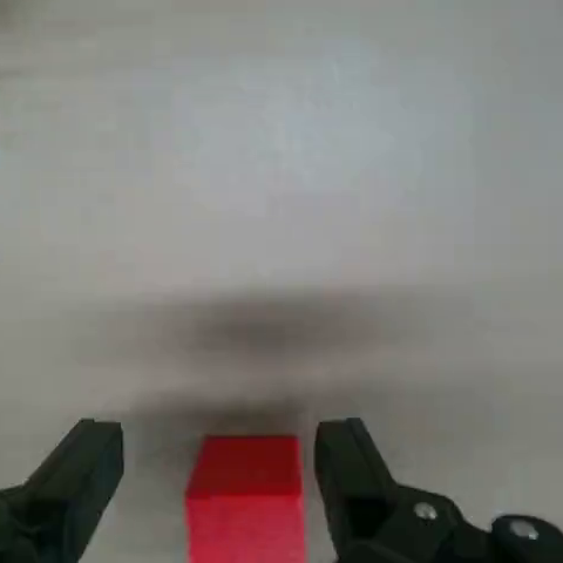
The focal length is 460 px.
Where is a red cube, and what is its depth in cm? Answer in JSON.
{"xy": [245, 506], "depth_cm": 17.5}
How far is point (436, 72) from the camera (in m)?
0.206
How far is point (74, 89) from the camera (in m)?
0.216
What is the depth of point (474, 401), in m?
0.222
